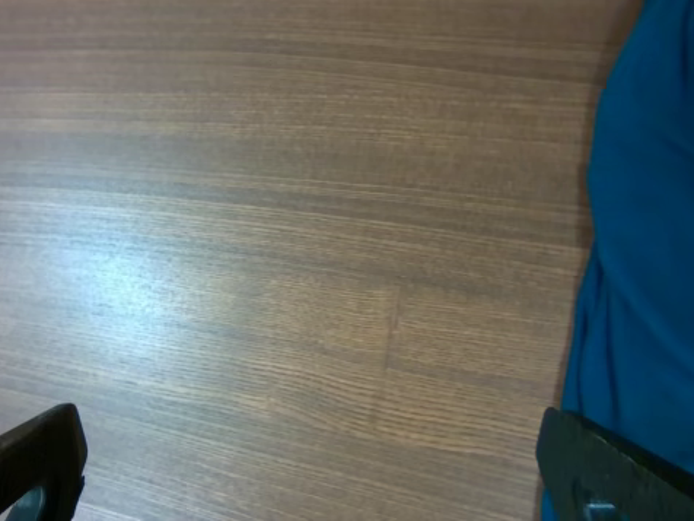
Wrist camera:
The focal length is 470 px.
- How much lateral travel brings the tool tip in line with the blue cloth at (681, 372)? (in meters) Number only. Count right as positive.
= +0.198
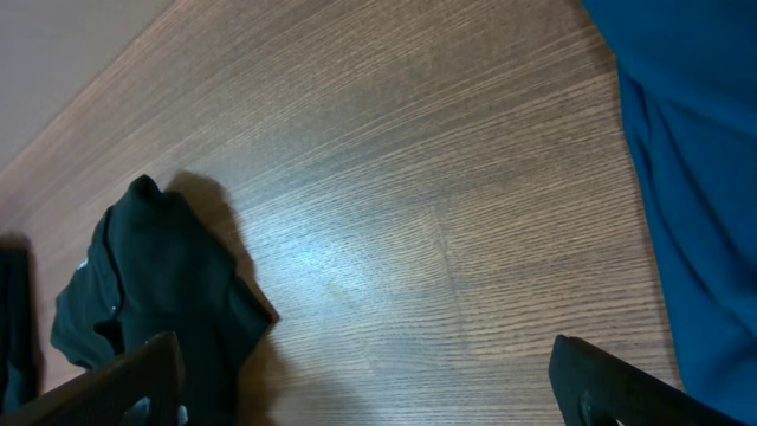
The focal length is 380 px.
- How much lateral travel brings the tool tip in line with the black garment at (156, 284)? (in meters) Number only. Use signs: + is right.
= -0.189
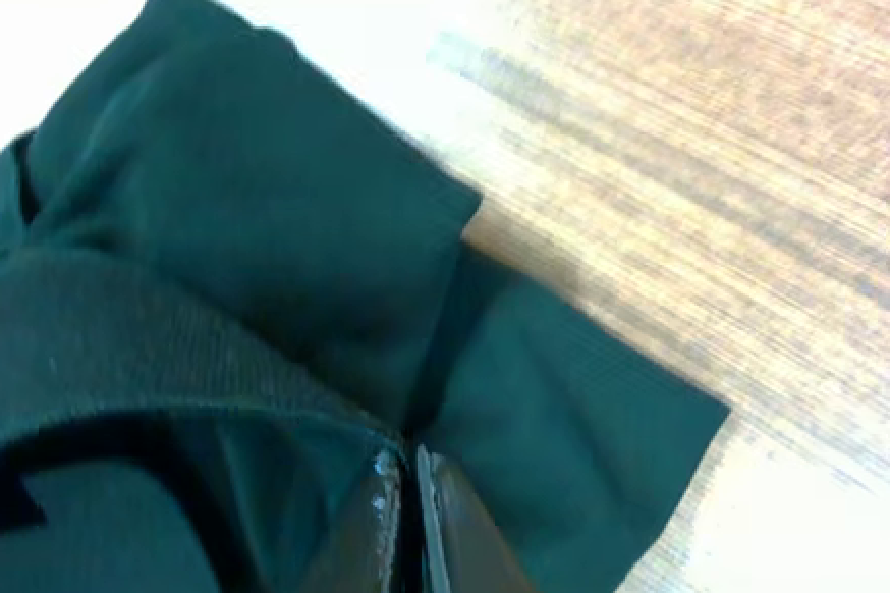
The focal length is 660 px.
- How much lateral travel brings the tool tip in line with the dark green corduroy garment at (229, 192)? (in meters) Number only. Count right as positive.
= -0.048
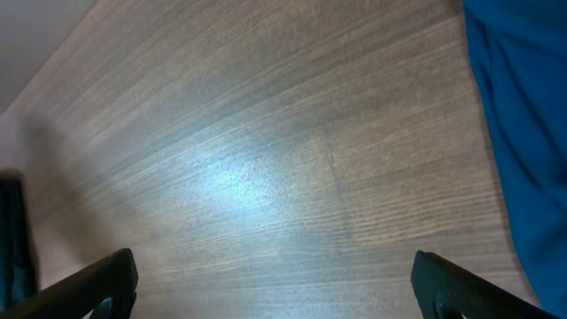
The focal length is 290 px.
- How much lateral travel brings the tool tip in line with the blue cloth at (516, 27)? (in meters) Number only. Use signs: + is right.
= +0.133
